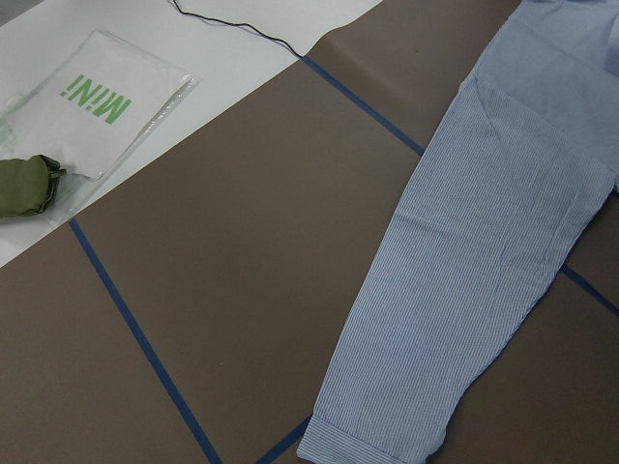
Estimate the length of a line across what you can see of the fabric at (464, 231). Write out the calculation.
Real span ≈ 18.3 cm
Edge pixels: (401, 197), (551, 279)
Span in the image = sqrt((551 - 401)^2 + (279 - 197)^2) = 171 px
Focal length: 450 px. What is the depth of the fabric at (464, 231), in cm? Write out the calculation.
Depth = focal length * real span / span in the image = 450 * 18.3 / 171 = 48.2 cm
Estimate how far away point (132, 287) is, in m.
0.538
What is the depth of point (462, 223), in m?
0.512
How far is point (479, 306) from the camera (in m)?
0.469
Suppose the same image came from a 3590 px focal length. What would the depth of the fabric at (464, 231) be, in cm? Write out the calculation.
Depth = focal length * real span / span in the image = 3590 * 18.3 / 171 = 384.2 cm
